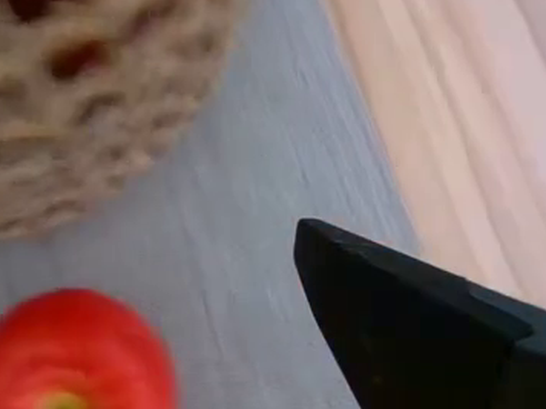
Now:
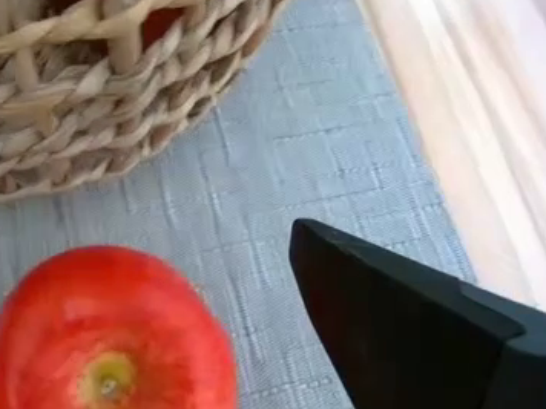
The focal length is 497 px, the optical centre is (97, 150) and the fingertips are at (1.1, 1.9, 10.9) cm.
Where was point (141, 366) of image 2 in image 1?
[90, 406]
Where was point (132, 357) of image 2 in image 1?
[83, 397]
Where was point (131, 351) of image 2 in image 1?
[81, 392]
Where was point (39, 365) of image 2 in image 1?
[8, 397]
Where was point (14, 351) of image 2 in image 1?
out of view
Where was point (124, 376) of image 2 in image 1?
out of view
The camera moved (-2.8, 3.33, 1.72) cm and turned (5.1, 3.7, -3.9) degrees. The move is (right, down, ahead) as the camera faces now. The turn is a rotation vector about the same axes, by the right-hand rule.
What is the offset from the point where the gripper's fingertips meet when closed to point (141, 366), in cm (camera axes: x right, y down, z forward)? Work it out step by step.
Same point in image 1: (90, 406)
Lens distortion: small
Corrected for the turn = (90, 406) rotated by (-5.1, -3.7, 3.9) degrees = (37, 464)
Shift in x = 37 − 141 = -104 px
Pixels from centre = 37 − 97 = -60 px
Depth = (focal length × move right − pixels from centre × move ahead) / shift = (497 × (-2.8) − (-60) × 1.72) / (-104) = (-1391.6 − (-103.2)) / (-104) = -1288.4 / (-104) = 12.4 cm
Right of the camera = (x − centre x) × depth / focal length = (141 − 97) × 12.4 / 497 = 1.1 cm
Down from the camera = (y − centre y) × depth / focal length = (366 − 150) × 12.4 / 497 = 5.4 cm
Offset = (right, down, depth) − fingertips = (1.1, 5.4, 12.4) − (1.1, 1.9, 10.9) = (0.0, 3.5, 1.5) cm
Would the fingertips close on that exact spot? no
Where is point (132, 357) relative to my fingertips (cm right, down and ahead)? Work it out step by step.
Same point in image 1: (83, 397)
Lens distortion: small
Corrected for the turn = (83, 397) rotated by (-5.1, -3.7, 3.9) degrees = (30, 454)
Shift in x = 30 − 132 = -102 px
Pixels from centre = 30 − 97 = -67 px
Depth = (focal length × move right − pixels from centre × move ahead) / shift = (497 × (-2.8) − (-67) × 1.72) / (-102) = (-1391.6 − (-115.24)) / (-102) = -1276.36 / (-102) = 12.5 cm
Right of the camera = (x − centre x) × depth / focal length = (132 − 97) × 12.5 / 497 = 0.9 cm
Down from the camera = (y − centre y) × depth / focal length = (357 − 150) × 12.5 / 497 = 5.2 cm
Offset = (right, down, depth) − fingertips = (0.9, 5.2, 12.5) − (1.1, 1.9, 10.9) = (-0.2, 3.3, 1.6) cm
Would the fingertips close on that exact spot? no
